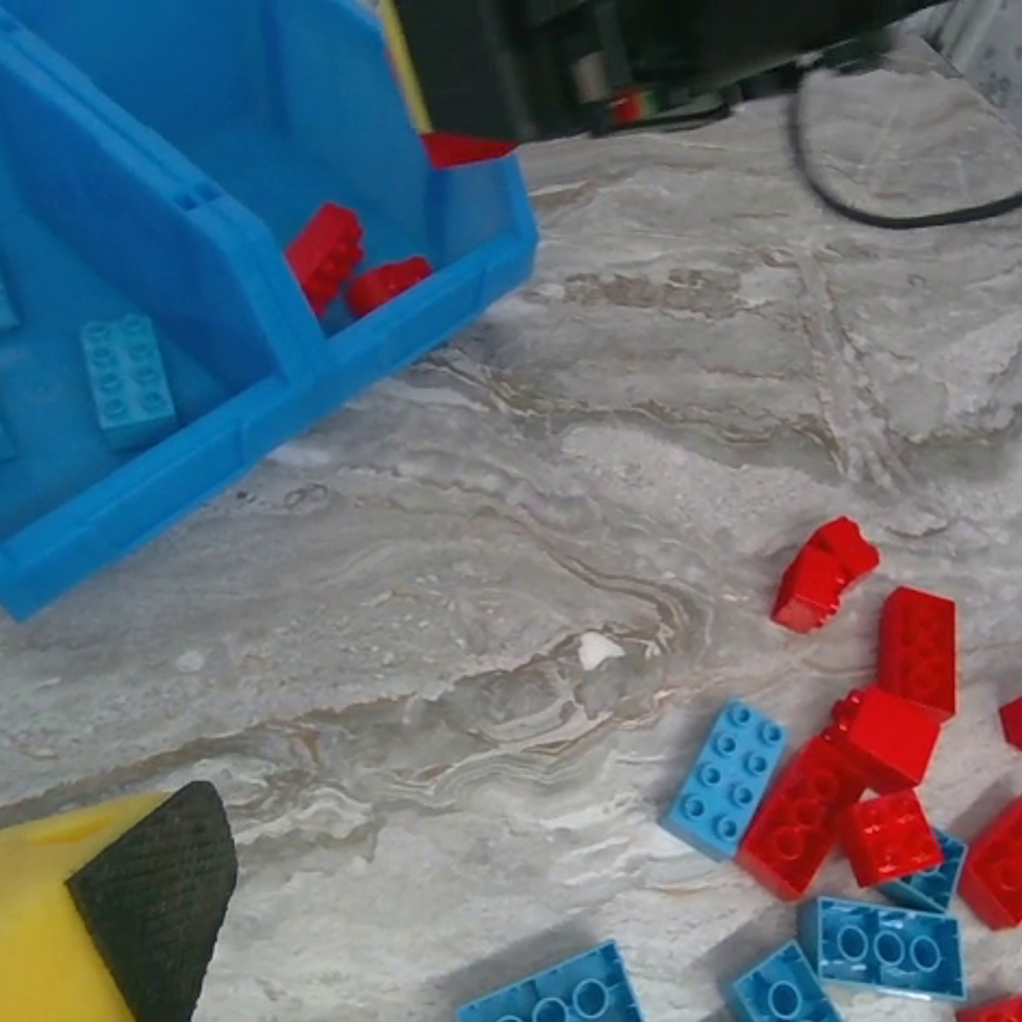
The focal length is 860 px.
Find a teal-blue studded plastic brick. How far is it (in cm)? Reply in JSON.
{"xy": [866, 944], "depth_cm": 34.3}
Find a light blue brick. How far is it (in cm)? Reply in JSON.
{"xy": [717, 801], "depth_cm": 36.5}
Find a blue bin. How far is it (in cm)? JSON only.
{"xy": [144, 150], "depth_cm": 35.8}
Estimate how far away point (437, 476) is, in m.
0.438
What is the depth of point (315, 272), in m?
0.445
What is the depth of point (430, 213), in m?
0.492
